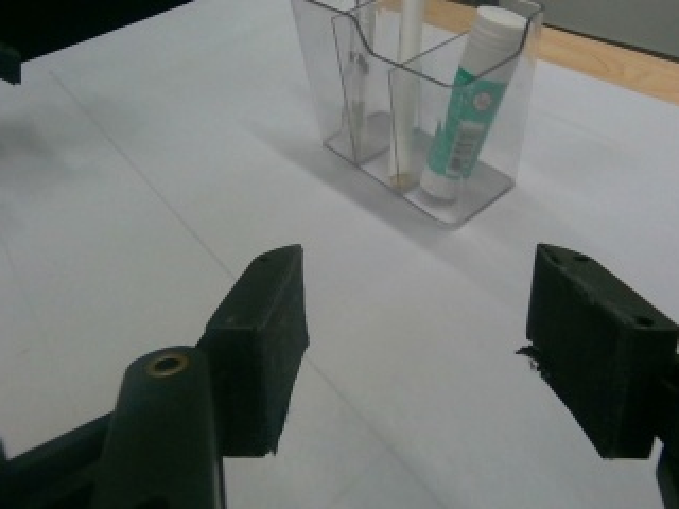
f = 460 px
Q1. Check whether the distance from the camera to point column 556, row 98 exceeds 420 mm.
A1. No.

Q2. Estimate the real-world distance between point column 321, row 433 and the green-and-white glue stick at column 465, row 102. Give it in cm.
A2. About 15.1 cm.

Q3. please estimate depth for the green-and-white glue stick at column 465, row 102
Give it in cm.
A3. The depth is 19.5 cm.

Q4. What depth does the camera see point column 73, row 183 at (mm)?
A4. Estimated at 339 mm.

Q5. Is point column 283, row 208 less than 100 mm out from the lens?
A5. No.

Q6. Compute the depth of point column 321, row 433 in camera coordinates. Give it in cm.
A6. Point column 321, row 433 sits about 18.6 cm away.

